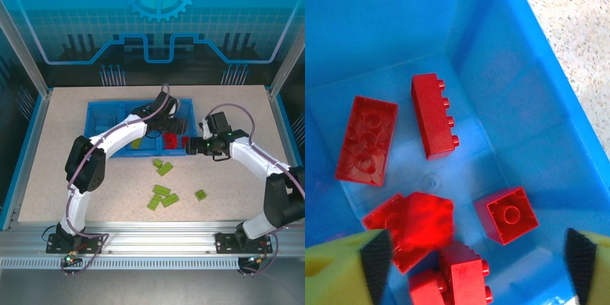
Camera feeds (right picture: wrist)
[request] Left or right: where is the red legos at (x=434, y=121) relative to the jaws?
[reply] left
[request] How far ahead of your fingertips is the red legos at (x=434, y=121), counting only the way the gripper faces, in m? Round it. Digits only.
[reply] 0.11
